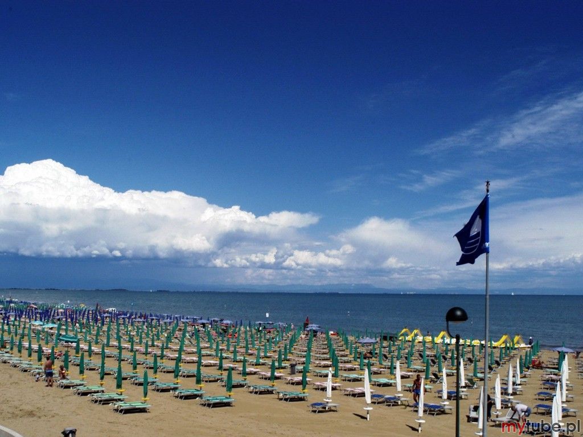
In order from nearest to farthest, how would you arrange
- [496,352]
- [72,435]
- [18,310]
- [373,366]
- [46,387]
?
[72,435], [46,387], [373,366], [496,352], [18,310]

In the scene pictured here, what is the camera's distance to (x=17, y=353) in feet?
111

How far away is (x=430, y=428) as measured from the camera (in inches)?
680

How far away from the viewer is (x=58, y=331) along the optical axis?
124 feet

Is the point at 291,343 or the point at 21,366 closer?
the point at 21,366

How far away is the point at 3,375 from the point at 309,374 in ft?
49.2

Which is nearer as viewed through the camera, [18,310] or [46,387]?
[46,387]

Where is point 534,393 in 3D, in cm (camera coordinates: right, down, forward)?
(1116, 805, 2488)

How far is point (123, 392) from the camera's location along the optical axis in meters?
21.5

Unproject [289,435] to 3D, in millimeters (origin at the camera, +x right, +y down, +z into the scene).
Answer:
(-58, 6359, 15844)

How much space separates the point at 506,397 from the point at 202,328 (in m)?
41.2

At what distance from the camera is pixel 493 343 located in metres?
43.9

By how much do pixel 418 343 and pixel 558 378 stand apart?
21031 millimetres

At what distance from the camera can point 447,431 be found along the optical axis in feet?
55.7

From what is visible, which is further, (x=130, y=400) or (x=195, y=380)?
(x=195, y=380)

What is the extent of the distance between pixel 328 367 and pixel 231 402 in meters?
12.2

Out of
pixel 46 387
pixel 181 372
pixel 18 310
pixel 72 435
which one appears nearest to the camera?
pixel 72 435

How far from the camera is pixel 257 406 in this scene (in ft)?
66.6

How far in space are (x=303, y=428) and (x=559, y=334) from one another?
6573 centimetres

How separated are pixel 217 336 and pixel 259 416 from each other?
90.8 ft

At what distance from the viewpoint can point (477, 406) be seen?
18734mm

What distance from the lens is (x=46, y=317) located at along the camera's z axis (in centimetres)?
5809

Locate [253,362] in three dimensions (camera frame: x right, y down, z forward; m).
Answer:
(-2.28, 8.57, 32.12)
